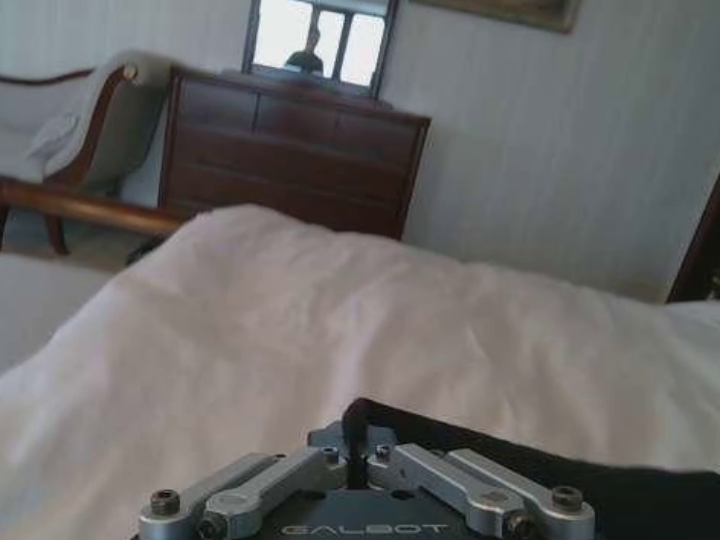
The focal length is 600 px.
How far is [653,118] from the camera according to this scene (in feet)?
10.49

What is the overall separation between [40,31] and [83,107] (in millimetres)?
933

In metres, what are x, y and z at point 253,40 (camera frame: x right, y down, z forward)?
(-0.529, -1.136, 3.001)

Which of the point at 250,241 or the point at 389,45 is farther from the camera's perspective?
the point at 389,45

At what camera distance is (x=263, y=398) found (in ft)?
1.81

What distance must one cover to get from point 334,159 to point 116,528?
8.105ft

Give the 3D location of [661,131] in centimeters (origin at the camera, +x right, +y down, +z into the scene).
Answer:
(153.0, -70.1, 321.8)

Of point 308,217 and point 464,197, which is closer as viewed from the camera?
point 308,217

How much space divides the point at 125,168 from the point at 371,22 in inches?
55.42

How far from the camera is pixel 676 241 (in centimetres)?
336.9

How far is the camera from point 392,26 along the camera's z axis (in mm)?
3033

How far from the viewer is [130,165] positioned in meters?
2.92

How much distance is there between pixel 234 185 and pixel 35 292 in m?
1.73

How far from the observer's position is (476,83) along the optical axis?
10.309 feet

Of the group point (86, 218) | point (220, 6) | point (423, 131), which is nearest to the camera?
point (86, 218)

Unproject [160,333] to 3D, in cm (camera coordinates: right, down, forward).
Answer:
(-20.6, 6.5, 60.5)

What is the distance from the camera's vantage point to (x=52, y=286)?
112.2cm

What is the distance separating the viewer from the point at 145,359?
1.786 feet

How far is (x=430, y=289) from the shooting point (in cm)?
100.2

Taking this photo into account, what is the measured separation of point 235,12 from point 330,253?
2.37m

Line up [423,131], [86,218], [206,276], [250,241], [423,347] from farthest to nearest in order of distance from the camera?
1. [423,131]
2. [86,218]
3. [250,241]
4. [206,276]
5. [423,347]

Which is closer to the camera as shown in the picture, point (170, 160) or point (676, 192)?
point (170, 160)

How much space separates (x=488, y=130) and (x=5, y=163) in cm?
230.7
